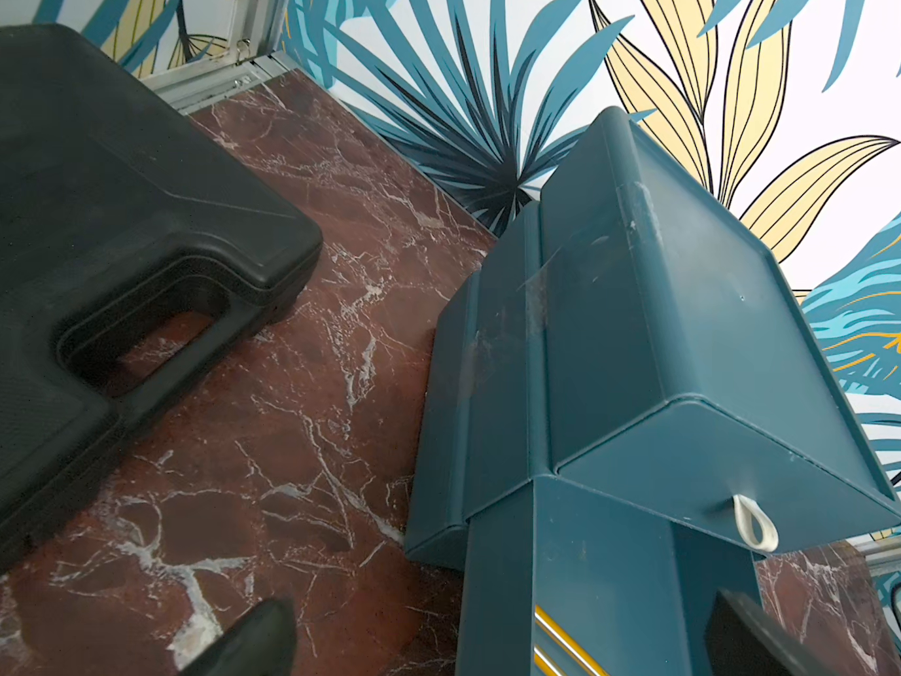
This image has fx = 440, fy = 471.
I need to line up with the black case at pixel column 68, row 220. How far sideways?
left: 8.1 in
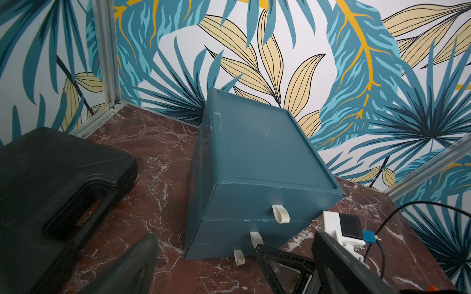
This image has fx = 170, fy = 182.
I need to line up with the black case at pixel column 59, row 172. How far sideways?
left: 11.3 in
